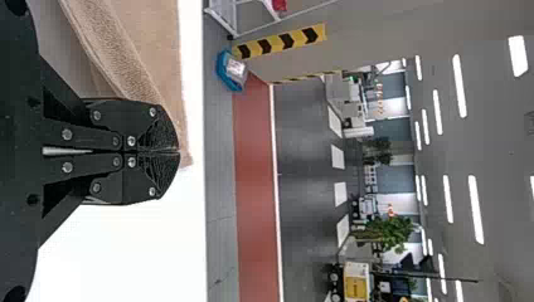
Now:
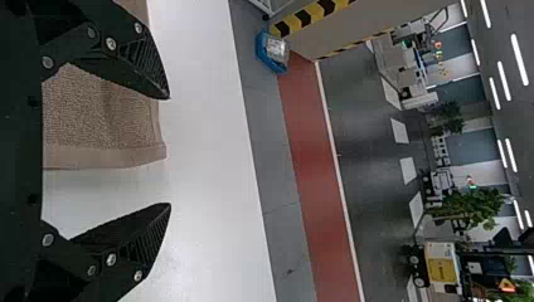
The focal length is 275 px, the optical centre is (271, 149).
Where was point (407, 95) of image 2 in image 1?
[348, 124]
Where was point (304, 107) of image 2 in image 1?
[253, 126]
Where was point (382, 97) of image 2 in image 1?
[326, 124]
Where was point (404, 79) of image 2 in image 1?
[348, 111]
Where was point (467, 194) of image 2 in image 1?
[386, 220]
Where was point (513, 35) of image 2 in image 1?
[435, 91]
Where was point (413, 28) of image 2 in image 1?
[361, 67]
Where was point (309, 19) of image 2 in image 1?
[269, 48]
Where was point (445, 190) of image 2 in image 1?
[369, 215]
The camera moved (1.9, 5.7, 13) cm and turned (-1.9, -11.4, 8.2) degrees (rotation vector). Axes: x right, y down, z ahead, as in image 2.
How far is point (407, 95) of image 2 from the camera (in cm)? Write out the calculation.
Match in image 1: (348, 124)
Lens distortion: small
Corrected for the turn = (348, 124) rotated by (1.9, 11.4, -8.2) degrees = (406, 97)
Parallax in y = 97 - 95 = 2 px, too small to triangulate
Estimated depth ~ 816.3 cm
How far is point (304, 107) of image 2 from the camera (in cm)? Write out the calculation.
Match in image 1: (253, 126)
Lens distortion: small
Corrected for the turn = (253, 126) rotated by (1.9, 11.4, -8.2) degrees = (304, 116)
Parallax in y = 116 - 107 = 9 px, too small to triangulate
Estimated depth ~ 249.5 cm
